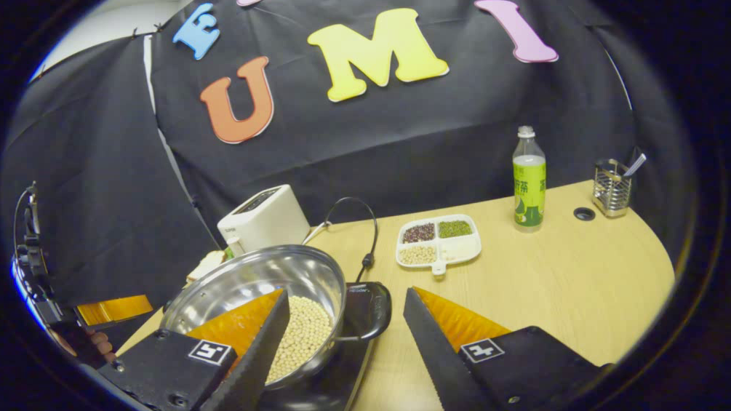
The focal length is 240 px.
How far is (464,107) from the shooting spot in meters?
0.56

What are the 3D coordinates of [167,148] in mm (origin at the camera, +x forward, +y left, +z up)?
(637, 758, 253)

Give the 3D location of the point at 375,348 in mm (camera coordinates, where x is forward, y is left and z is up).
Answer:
(249, -18, -208)

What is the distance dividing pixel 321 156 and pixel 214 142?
385mm

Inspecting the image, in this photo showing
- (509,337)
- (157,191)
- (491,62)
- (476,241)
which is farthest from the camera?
(157,191)

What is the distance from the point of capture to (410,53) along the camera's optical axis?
522 millimetres

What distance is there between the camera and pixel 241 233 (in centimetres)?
40.8

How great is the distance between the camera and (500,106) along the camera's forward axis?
52.3 cm

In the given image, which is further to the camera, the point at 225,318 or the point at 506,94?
the point at 506,94

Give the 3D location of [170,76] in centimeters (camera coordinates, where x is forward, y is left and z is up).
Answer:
(53.8, 76.3, 60.0)

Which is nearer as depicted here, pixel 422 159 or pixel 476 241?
pixel 476 241

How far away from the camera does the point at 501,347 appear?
6.4cm

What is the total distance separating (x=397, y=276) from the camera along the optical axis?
38.1cm

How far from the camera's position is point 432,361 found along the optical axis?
0.273ft

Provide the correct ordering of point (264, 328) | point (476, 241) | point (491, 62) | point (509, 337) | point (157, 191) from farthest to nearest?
point (157, 191) → point (491, 62) → point (476, 241) → point (264, 328) → point (509, 337)

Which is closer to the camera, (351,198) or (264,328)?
(264,328)

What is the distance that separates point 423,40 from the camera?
0.49 metres

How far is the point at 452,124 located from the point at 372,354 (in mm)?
625

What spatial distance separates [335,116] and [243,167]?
366mm

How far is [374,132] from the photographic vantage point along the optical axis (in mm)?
639

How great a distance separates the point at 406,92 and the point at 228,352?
0.69m

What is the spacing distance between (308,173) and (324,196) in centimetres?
10.0

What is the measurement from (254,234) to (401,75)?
596 millimetres
